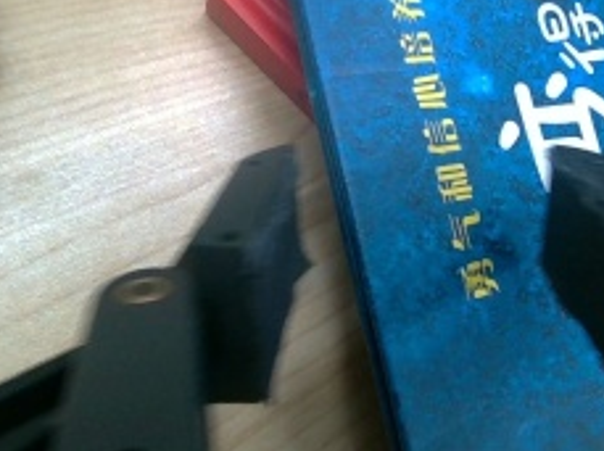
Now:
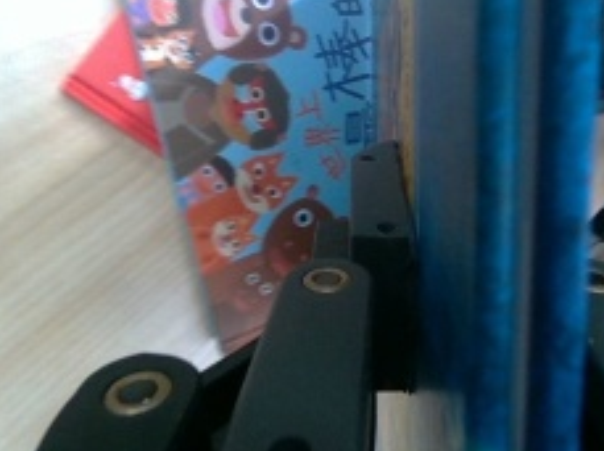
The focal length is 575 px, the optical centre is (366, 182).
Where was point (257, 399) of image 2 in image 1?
on the gripper
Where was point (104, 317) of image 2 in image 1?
out of view
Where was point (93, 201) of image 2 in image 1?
hidden
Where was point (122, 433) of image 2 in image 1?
on the gripper
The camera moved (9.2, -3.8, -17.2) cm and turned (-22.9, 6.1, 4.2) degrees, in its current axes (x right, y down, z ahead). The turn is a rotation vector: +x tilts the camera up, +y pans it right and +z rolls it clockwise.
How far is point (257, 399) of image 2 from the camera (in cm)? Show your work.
Same point in image 1: it moves with the camera, so can't triangulate
Depth by eye ≈ 5.6 cm
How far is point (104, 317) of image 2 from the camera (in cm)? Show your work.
Same point in image 1: out of view, so can't triangulate
Depth by eye ≈ 28.9 cm
